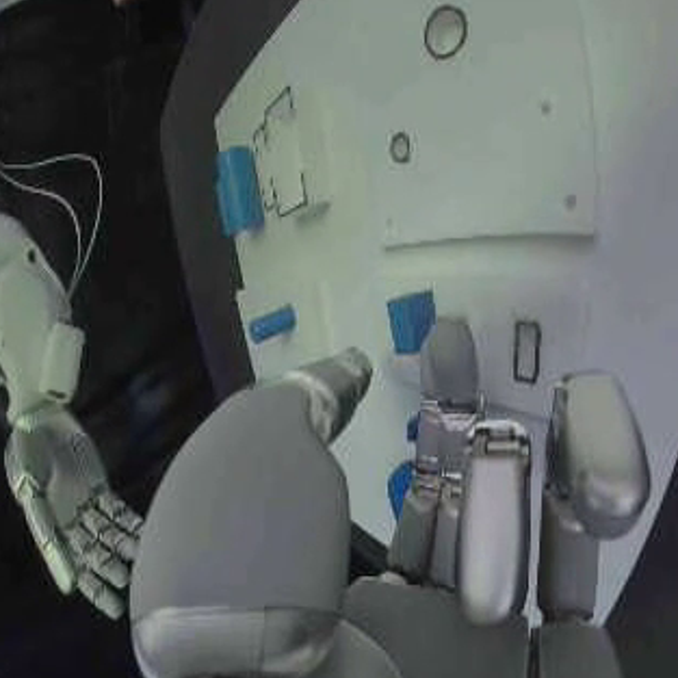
Q1. Estimate the distance between the camera and the spot at pixel (410, 109). (in cm)
A1. 13.1

Q2. Estimate the distance between the camera and the spot at pixel (410, 111). (in cm)
A2. 13.1

Q3. Estimate the distance between the camera and the spot at pixel (455, 226). (in cm)
A3. 12.9

Q4. Estimate the distance between the camera and the spot at pixel (336, 304). (in cm)
A4. 21.4

Q5. Estimate the distance between the camera and the spot at pixel (598, 204). (in cm)
A5. 8.4

Q6. Estimate the distance between the camera and the spot at pixel (490, 369). (in cm)
A6. 13.1

Q7. For this image, determine the depth of the spot at pixel (577, 165). (in cm)
A7. 8.3

